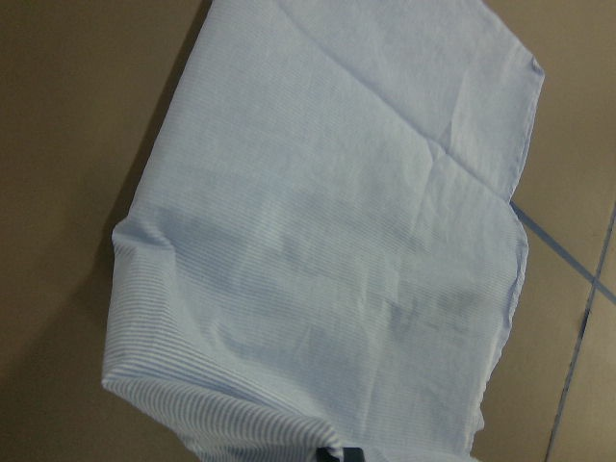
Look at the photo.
From where the picture was taken, pixel [323, 271] is about 338 millimetres away.
Looking through the camera, pixel [159, 322] is about 221 millimetres away.
Judging by eye, pixel [329, 242] is 343 millimetres from the camera.
distance from pixel [323, 271] to pixel [577, 357] is roughly 419 millimetres
Given pixel [128, 32] and pixel [411, 316], the farther one from the lens is pixel [411, 316].
